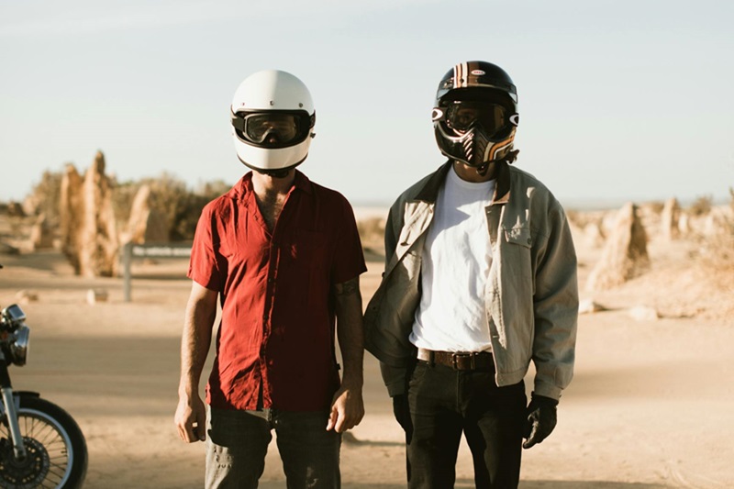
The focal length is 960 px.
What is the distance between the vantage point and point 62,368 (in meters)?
10.8

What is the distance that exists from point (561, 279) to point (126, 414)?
231 inches

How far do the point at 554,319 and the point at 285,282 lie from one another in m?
1.02

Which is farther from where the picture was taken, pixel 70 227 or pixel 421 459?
pixel 70 227

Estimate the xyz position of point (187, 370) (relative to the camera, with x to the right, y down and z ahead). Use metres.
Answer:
(-0.66, 0.46, 3.52)

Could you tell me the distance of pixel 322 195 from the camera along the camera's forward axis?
11.8ft

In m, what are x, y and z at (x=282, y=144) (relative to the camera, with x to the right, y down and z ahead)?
(-0.32, -0.37, 3.57)

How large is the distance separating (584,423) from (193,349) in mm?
5469

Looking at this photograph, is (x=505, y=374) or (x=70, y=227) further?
(x=70, y=227)

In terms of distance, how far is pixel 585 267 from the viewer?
26.5 metres

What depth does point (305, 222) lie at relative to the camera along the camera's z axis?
352 centimetres

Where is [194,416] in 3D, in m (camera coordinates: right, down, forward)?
(-0.63, 0.63, 3.50)

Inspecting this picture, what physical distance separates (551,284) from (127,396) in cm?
660

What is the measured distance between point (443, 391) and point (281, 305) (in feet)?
2.24

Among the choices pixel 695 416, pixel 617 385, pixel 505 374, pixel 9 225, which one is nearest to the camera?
pixel 505 374

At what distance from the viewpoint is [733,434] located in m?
7.57

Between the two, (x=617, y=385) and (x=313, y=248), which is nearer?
(x=313, y=248)

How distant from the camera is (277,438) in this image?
3539 mm

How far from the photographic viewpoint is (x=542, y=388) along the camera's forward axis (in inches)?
142

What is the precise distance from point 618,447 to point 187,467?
3257mm

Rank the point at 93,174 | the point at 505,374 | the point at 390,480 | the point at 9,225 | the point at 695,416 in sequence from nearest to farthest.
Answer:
1. the point at 505,374
2. the point at 390,480
3. the point at 695,416
4. the point at 93,174
5. the point at 9,225

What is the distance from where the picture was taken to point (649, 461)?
695cm

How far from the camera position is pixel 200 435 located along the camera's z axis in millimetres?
3541
